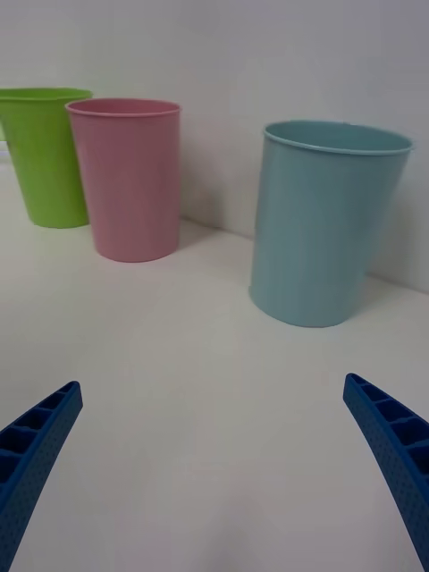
Prompt: Determine whether the light blue bin at (332, 222) is located at a distance greater than 70 centimetres from the camera. True or false?
Response: False.

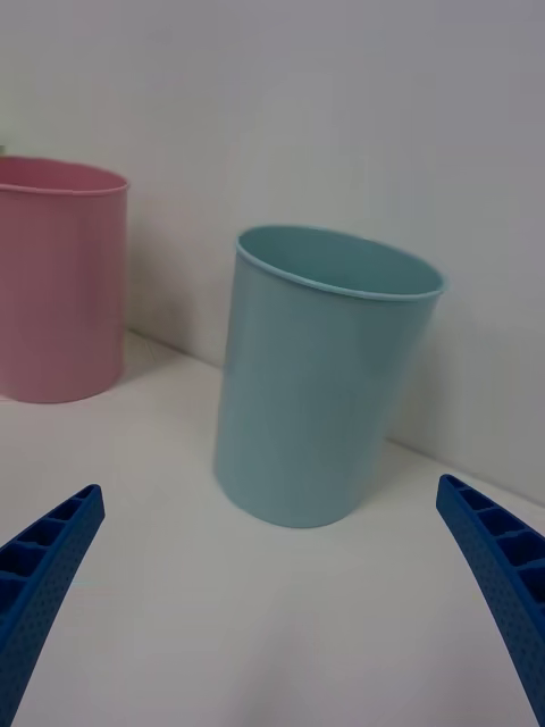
Prompt: Determine whether the light blue bin at (320, 393) is located at a distance greater than 51 centimetres from the camera. True or false?
Response: False.

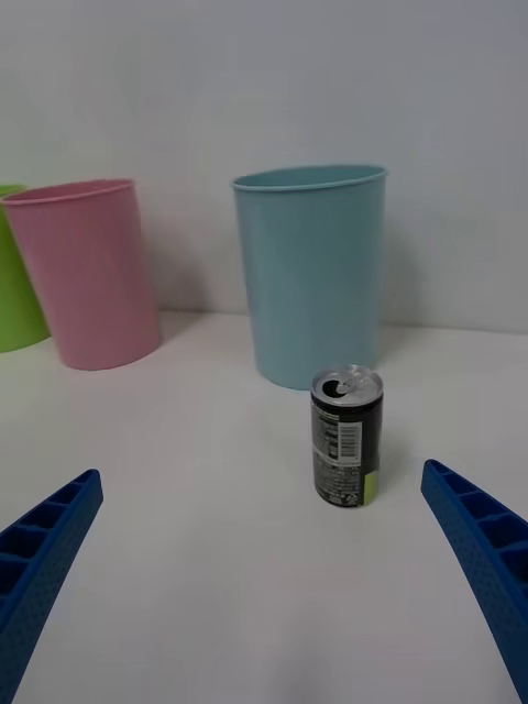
Prompt: Determine whether the can at (348, 437) is located at a distance greater than 10 centimetres from the camera. True or false?
Response: True.

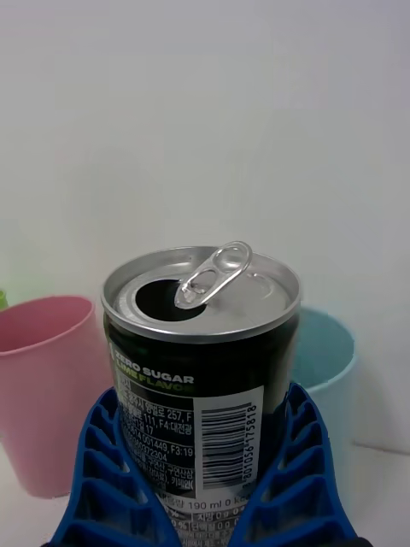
Prompt: Determine whether the spot at pixel (80, 314) is located at a distance greater than 30 centimetres from the camera. True or false?
Response: True.

